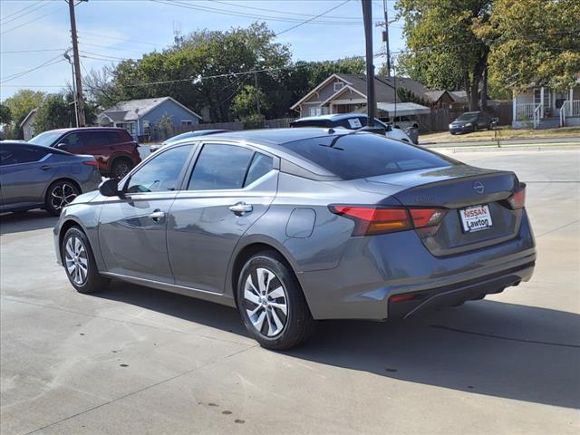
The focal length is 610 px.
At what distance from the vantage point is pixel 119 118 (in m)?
69.1

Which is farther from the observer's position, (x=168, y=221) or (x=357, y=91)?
(x=357, y=91)

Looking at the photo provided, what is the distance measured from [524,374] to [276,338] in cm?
174

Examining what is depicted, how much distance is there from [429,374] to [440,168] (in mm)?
1681

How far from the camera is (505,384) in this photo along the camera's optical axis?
3.88m

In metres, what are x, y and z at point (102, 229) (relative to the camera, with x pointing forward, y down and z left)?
(6.21, 0.12, 1.90)

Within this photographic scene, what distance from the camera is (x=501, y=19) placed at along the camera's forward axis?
39.8m

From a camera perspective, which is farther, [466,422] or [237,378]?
[237,378]

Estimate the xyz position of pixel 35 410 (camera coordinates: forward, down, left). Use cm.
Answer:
(399, 126, 166)

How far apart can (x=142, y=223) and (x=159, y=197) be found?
31 cm

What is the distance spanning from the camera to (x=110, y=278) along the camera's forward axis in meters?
6.49

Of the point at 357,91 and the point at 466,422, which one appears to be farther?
the point at 357,91

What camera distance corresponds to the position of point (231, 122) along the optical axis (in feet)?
231

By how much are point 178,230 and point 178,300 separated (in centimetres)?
134

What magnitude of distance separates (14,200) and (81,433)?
9.51m

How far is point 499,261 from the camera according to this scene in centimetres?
438

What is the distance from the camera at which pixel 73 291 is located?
22.7 feet

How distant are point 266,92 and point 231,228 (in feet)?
242

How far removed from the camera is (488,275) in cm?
430

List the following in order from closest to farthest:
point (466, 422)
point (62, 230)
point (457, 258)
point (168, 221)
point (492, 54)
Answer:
1. point (466, 422)
2. point (457, 258)
3. point (168, 221)
4. point (62, 230)
5. point (492, 54)

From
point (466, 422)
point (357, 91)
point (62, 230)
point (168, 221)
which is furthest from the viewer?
point (357, 91)

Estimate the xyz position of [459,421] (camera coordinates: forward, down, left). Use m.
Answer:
(3.43, 1.15, -0.95)

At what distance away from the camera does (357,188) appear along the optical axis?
13.9ft
